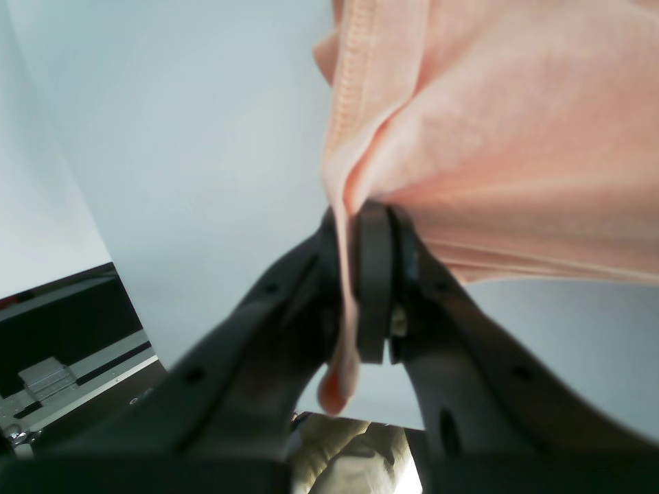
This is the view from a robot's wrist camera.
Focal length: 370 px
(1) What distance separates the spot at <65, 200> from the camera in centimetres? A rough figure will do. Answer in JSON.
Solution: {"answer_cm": 49}
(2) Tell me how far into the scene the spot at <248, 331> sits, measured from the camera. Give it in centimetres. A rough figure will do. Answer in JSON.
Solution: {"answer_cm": 7}
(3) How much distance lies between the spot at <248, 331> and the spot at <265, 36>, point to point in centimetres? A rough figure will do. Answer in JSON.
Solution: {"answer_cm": 17}
